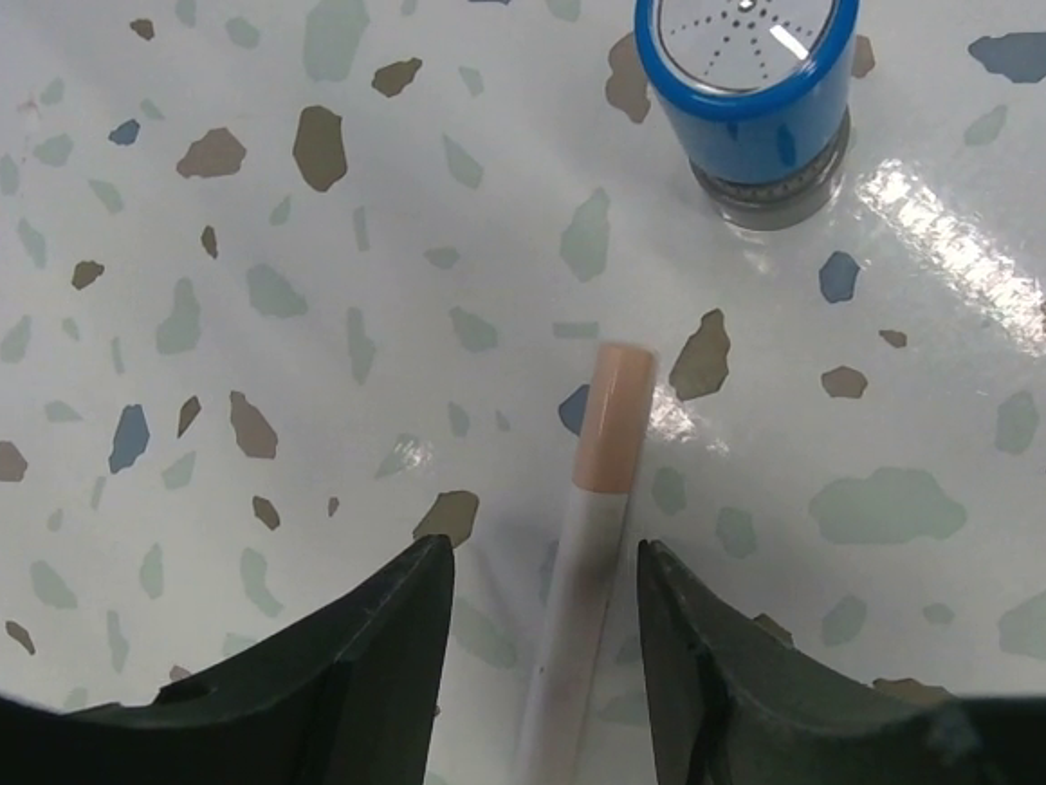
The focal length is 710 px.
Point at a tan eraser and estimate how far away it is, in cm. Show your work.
Pixel: (617, 410)
Opposite edges: (600, 492), (631, 345)
Size in the image = √((631 - 600)² + (492 - 345)²) = 150 px
True size ≈ 3.2 cm
Distance from the camera = focal length · true size / size in the image = 710 · 3.2 / 150 = 15.1 cm
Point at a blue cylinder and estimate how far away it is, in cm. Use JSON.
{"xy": [749, 80], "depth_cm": 8.5}
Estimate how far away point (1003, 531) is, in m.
0.131
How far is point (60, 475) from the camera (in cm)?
20.7
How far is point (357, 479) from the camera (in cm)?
17.5
